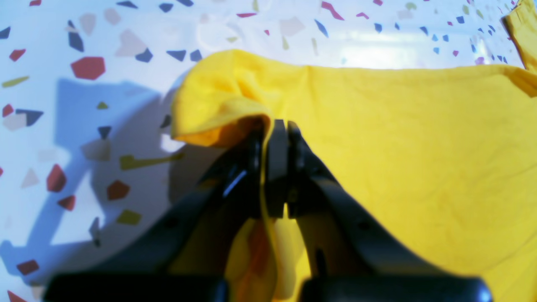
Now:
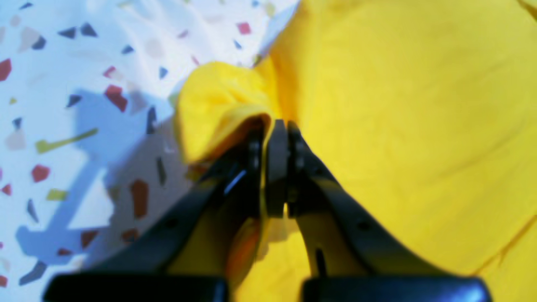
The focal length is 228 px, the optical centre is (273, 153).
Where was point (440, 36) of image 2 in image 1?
[499, 123]
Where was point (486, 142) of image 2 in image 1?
[531, 234]
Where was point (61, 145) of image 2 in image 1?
[150, 164]
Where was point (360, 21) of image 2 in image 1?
[435, 96]
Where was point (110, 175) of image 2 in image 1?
hidden
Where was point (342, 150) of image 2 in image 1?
[408, 219]
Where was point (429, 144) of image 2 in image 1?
[484, 227]
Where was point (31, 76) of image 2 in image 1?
[135, 86]
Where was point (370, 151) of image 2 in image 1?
[432, 225]
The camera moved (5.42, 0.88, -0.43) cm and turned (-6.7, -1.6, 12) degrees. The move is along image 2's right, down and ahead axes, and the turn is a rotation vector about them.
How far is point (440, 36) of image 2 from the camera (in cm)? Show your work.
In image 1: (499, 123)
Lens distortion: small
Corrected for the turn = (499, 123) rotated by (6.7, 1.6, -12) degrees = (506, 44)
Parallax in x = 506 − 440 = 66 px
Pixels from centre = 506 − 273 = 233 px
Depth = (focal length × move right − pixels from centre × move ahead) ÷ parallax = (228 × 5.42 − 233 × (-0.43)) ÷ 66 = (1235.76 − (-100.19)) ÷ 66 = 1335.95 ÷ 66 = 20.2 cm
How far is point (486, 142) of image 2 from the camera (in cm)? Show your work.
In image 1: (531, 234)
Lens distortion: too large to triangulate
Estimated depth ≈ 19.6 cm
